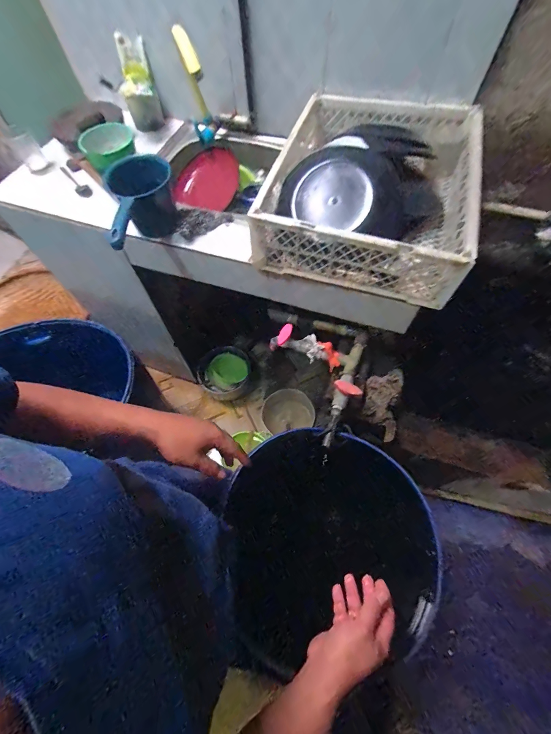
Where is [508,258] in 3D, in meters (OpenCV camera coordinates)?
(0.738, -0.345, 1.012)

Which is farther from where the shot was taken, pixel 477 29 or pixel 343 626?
pixel 477 29

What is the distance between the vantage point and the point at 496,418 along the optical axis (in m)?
1.126

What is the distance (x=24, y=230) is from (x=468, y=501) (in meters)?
1.568

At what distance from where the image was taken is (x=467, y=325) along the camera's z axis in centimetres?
117.2

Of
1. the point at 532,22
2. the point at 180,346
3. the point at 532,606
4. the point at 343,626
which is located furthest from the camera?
the point at 180,346

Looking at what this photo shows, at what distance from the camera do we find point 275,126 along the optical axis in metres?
0.940

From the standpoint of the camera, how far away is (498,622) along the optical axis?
3.059 ft

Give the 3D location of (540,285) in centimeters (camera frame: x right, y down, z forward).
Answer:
(84.5, -25.9, 101.9)

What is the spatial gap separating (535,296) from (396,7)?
2.860ft

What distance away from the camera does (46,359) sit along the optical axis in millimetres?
1062

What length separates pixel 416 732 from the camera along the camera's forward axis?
0.840 metres

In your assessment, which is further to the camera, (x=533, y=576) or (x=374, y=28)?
(x=533, y=576)

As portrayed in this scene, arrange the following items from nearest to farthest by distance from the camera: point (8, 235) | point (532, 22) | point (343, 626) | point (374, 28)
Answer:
point (343, 626) → point (532, 22) → point (374, 28) → point (8, 235)

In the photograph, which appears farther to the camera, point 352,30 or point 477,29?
point 352,30

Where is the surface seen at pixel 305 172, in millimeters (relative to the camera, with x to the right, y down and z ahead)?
(63, -403, 664)

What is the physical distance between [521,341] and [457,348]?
0.191m

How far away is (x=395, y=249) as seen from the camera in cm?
56.7

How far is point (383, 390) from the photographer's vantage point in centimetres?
76.8

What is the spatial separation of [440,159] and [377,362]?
29.35 inches

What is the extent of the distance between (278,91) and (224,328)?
37.90 inches

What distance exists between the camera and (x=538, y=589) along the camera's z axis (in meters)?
0.959

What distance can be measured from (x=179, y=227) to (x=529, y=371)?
3.857ft
